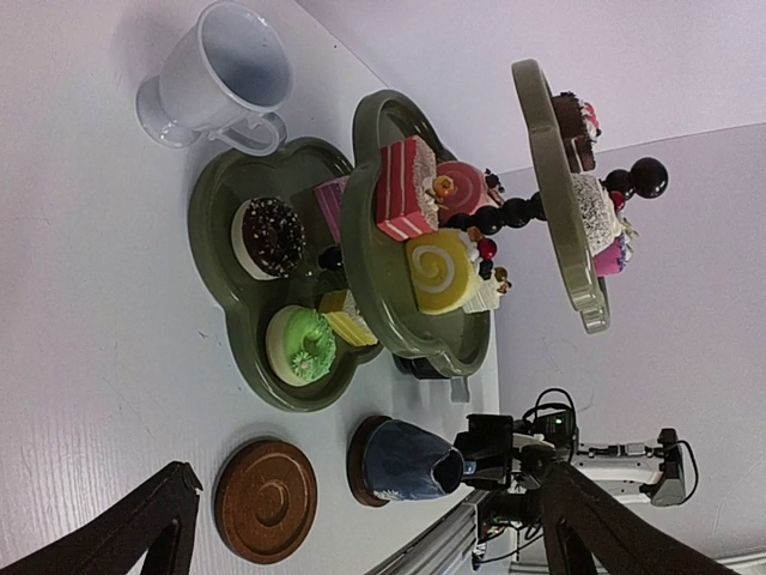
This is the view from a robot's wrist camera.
Input: From the fingertips, how would one move along the gripper's axes to arrive at the white mug in meters?
Output: left by 0.111 metres / up by 0.130 metres / forward by 0.235 metres
